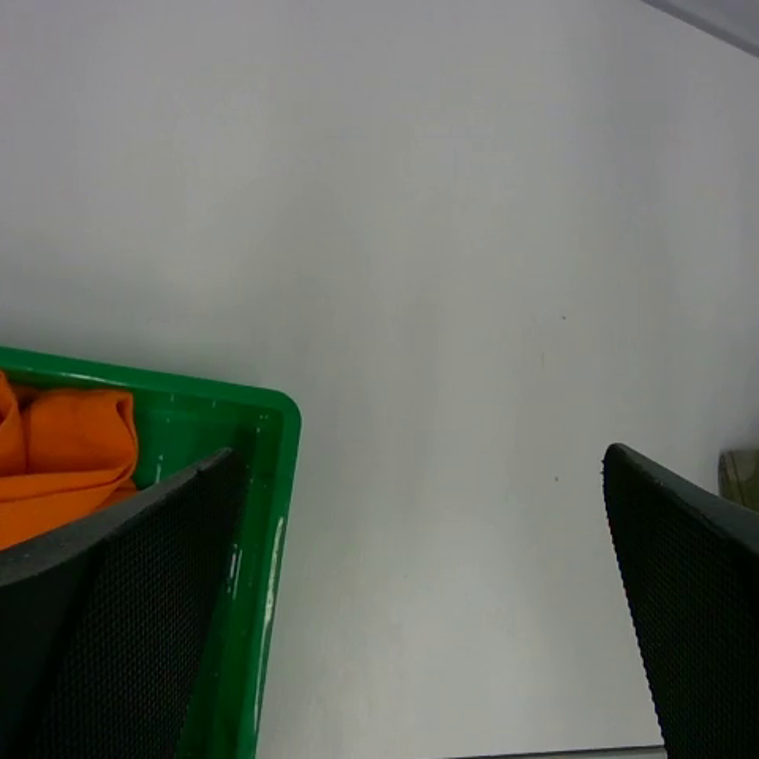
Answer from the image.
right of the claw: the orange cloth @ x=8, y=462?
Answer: No.
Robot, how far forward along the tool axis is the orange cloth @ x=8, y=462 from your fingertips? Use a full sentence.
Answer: For the fingertips to be even with the orange cloth @ x=8, y=462, the arm must advance 3.5 inches.
